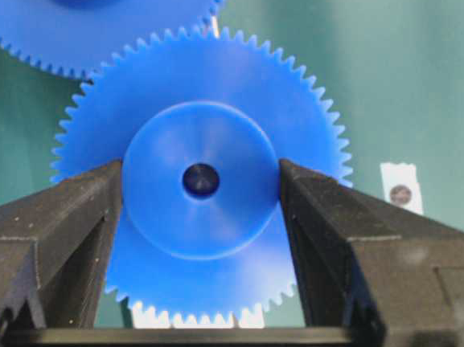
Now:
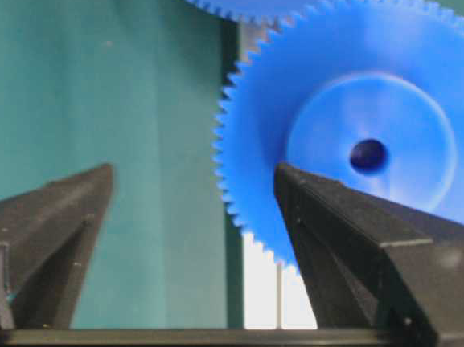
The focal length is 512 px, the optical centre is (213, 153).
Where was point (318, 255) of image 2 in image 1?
on the gripper
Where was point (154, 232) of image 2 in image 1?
hidden
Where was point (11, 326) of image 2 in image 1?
on the gripper
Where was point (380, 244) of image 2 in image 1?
on the gripper
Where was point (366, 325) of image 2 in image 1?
on the gripper
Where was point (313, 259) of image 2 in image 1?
on the gripper
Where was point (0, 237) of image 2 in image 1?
on the gripper
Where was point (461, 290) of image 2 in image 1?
on the gripper
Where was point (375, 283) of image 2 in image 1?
on the gripper
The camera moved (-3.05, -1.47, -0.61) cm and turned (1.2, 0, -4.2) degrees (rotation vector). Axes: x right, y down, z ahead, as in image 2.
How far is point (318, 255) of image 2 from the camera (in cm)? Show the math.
Match in image 1: it moves with the camera, so can't triangulate
Estimated depth ≈ 13.8 cm
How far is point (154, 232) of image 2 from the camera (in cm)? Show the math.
Match in image 1: hidden, so can't triangulate
Estimated depth ≈ 24.0 cm
